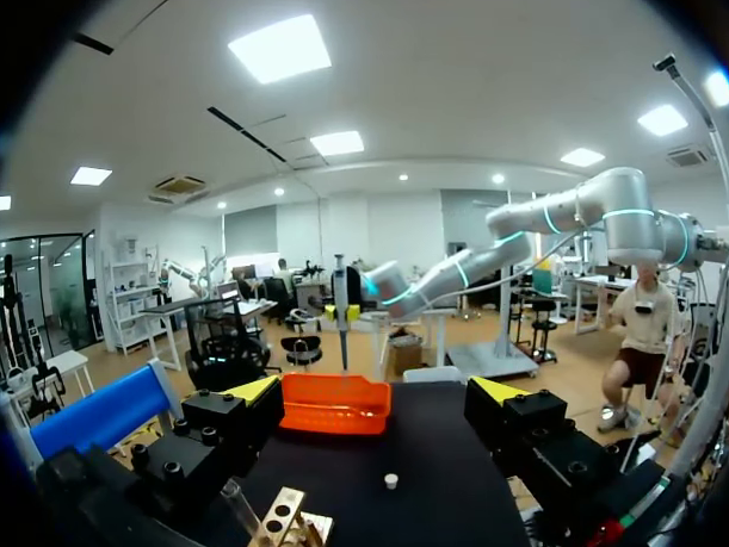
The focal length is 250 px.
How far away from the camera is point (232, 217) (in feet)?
18.662

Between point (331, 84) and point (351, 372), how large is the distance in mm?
2727

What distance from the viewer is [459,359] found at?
2278mm

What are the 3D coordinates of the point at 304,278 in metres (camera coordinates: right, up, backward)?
(-1.100, -0.083, -4.594)

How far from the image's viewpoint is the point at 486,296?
177.91 inches

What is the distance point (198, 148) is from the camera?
2.238m

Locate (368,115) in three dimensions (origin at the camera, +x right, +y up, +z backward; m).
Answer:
(0.025, 1.684, -2.303)

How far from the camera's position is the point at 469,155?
3.406 meters

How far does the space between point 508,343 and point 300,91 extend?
306.4 cm

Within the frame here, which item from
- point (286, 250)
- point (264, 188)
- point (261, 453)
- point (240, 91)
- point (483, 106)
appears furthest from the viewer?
point (286, 250)

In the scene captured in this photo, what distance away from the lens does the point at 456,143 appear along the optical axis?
118.71 inches

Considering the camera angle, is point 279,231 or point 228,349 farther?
point 279,231

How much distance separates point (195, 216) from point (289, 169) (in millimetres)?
2985

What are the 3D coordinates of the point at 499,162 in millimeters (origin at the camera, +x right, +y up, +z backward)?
(2170, 1847, -3430)

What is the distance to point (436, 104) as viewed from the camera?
205.9 centimetres

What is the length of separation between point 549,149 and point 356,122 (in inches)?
110.12

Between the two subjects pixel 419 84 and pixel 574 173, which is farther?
pixel 574 173

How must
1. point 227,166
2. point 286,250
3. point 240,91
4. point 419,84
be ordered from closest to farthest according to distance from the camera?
point 240,91
point 419,84
point 227,166
point 286,250

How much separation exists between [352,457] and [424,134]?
128.87 inches

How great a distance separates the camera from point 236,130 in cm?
213.6

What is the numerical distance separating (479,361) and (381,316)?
3.835 ft

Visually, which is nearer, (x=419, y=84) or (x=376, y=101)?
(x=419, y=84)

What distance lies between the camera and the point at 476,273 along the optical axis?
67.3 centimetres
